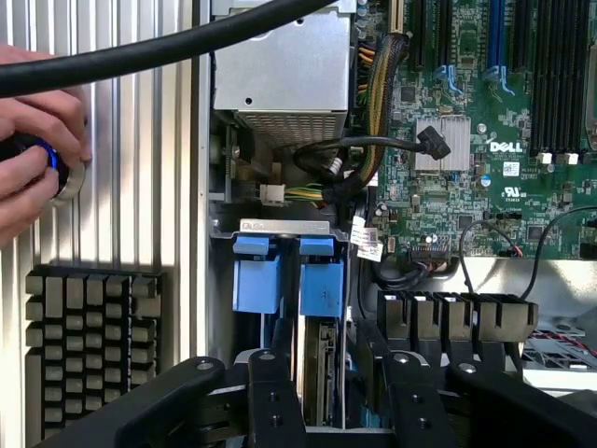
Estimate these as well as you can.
### what is distance of the silver-grey metal disk seen at (318, 370) to the camera
~191 mm

### what is distance of the spot at pixel (409, 427) to the camera
~75 mm

### what is distance of the spot at pixel (548, 71) to the camera
~299 mm

### what is distance of the spot at pixel (242, 338) to the camera
~248 mm

### what is distance of the spot at pixel (580, 161) to the camera
~287 mm

### what is distance of the spot at pixel (160, 29) to the camera
~339 mm

### Give the depth of the spot at pixel (27, 389) relative to the camera.
~334 mm

### How far away does the spot at pixel (465, 142) sit from the point where this was shot?
~295 mm

